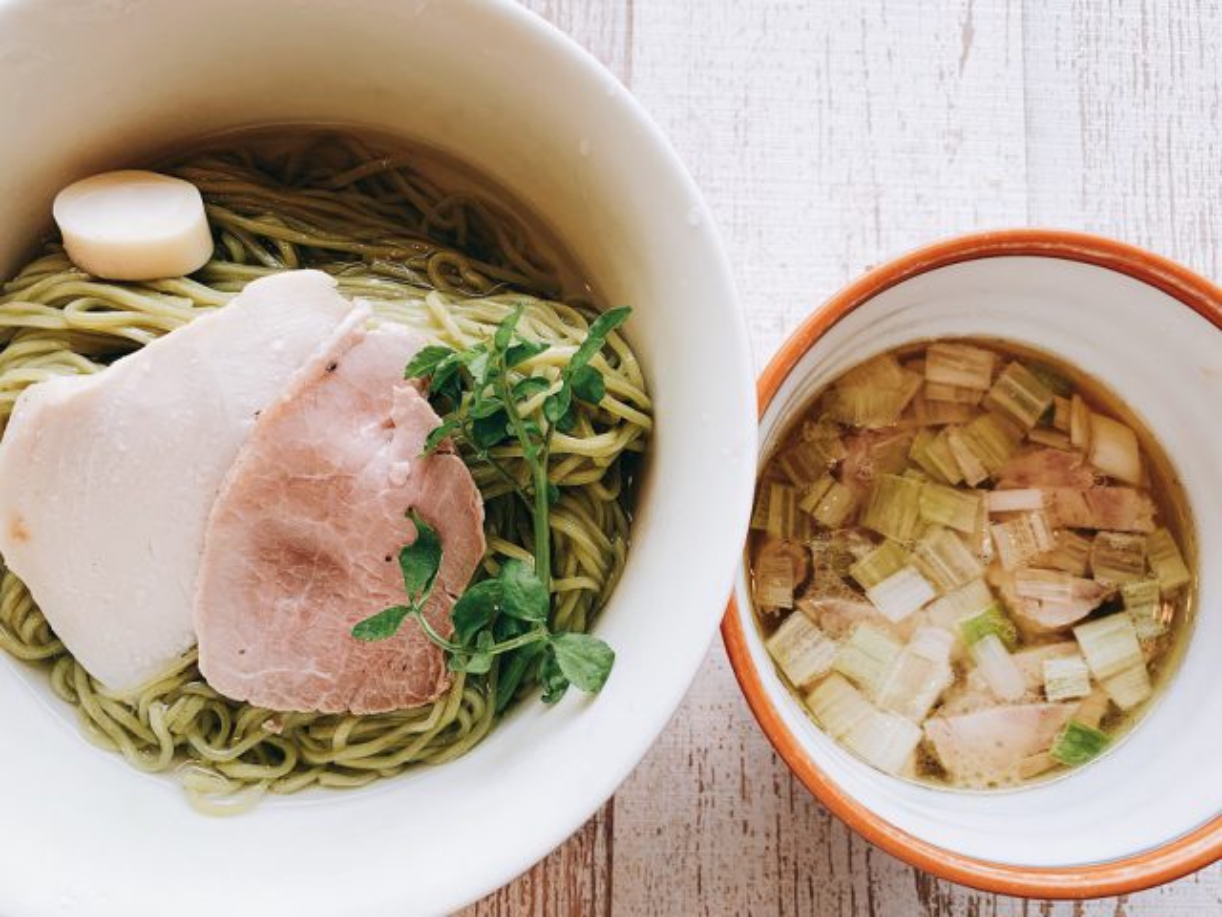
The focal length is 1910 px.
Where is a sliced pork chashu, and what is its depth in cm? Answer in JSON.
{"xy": [333, 541], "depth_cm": 45.8}
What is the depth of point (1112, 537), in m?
0.53
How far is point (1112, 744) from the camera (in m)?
0.51
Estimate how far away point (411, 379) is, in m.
0.46
